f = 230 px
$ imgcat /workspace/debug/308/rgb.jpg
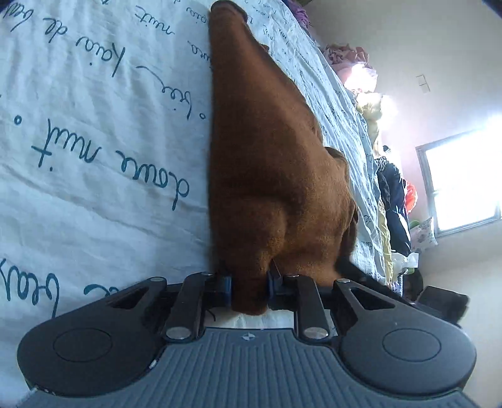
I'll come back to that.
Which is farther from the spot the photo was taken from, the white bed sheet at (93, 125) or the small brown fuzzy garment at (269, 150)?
small brown fuzzy garment
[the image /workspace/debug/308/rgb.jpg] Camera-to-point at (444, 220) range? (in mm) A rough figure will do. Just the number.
1971
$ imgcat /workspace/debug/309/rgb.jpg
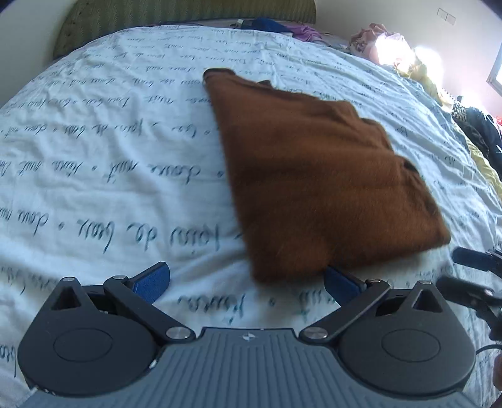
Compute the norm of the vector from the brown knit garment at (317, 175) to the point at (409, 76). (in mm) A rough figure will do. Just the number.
830
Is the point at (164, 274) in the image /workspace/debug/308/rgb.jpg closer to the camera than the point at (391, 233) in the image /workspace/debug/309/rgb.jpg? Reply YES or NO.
YES.
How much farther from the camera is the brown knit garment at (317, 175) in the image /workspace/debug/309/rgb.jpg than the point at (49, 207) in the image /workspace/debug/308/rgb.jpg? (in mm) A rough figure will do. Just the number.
97
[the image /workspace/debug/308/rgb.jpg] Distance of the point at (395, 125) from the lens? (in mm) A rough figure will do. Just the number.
1789
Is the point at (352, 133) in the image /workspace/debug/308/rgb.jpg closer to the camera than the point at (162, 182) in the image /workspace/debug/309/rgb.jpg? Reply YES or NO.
NO.
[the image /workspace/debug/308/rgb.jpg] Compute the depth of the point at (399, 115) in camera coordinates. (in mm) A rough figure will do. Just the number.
1720
